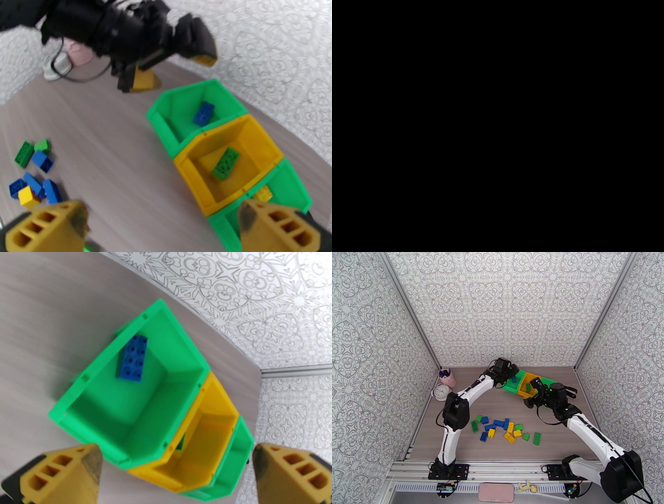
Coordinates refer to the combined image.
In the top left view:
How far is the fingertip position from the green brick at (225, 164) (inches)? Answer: 10.0
